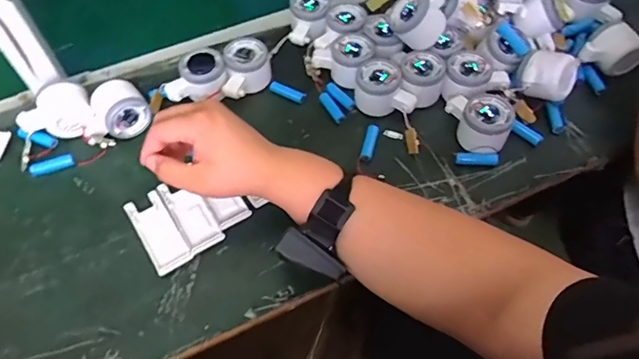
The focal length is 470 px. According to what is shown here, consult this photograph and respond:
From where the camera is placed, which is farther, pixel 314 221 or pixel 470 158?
pixel 470 158

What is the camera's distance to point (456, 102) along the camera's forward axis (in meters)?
0.588

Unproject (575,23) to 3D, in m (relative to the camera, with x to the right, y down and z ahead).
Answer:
(0.375, -0.229, 0.690)

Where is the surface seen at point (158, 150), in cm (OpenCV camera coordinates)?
(-15.9, -2.8, 46.5)

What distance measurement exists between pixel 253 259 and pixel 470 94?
13.27 inches

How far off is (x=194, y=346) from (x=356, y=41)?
426 mm

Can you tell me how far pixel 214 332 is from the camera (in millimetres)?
472

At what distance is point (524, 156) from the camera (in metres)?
0.594

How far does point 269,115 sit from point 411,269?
0.941ft

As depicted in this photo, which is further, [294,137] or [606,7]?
[606,7]

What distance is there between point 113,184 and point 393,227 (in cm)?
34.5

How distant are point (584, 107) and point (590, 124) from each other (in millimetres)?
24

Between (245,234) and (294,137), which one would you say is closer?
(245,234)

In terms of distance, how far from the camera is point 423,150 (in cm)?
58.1

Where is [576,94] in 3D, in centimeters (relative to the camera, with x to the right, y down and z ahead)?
(33.5, -11.1, 61.4)

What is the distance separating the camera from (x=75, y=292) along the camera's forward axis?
496 mm

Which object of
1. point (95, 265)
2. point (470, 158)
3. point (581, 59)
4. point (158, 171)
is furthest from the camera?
point (581, 59)

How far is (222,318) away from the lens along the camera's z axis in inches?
18.86

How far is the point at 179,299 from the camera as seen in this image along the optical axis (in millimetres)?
489

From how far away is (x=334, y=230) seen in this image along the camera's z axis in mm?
463

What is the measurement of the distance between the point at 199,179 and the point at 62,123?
25.2 centimetres

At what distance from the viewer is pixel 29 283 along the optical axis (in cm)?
50.3

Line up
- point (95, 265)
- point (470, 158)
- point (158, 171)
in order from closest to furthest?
point (158, 171)
point (95, 265)
point (470, 158)
